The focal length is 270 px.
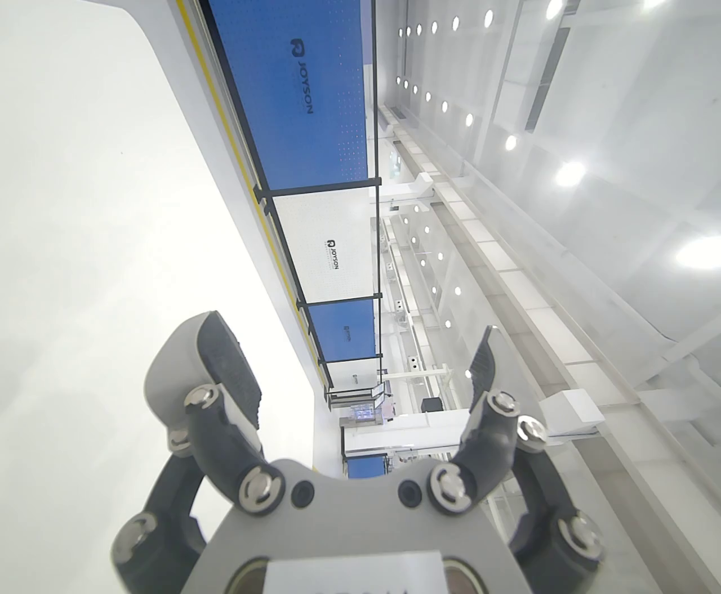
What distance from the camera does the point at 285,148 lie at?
1862mm

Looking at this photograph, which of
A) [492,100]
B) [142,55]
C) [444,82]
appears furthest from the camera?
[444,82]

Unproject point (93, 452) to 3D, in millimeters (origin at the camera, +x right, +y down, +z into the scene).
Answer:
(-200, 105, 187)

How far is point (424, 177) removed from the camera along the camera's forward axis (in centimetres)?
596.7

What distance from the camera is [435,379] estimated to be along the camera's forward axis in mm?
5383

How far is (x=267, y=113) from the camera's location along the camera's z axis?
5.679 ft

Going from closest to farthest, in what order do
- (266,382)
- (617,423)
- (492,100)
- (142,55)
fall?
(142,55), (266,382), (617,423), (492,100)

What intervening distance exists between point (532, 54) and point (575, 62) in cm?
87.7

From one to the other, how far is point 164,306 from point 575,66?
5.165 metres

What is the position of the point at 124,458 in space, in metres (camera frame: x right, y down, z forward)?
(-0.198, 0.123, 0.212)

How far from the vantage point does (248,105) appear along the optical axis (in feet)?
5.582

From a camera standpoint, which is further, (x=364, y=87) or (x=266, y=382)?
(x=364, y=87)

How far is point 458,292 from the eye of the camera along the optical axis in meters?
5.663

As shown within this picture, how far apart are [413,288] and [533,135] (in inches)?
147.77

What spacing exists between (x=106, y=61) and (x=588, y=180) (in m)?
4.609

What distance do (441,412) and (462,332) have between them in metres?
2.124

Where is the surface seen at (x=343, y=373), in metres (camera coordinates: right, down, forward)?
(-0.191, 0.878, 3.650)

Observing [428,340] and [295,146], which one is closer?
[295,146]

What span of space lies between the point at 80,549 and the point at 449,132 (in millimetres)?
7835

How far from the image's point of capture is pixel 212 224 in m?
0.383

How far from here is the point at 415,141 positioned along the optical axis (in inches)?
285.34

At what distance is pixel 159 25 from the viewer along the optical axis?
1103 mm

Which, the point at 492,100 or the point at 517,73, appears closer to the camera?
the point at 517,73
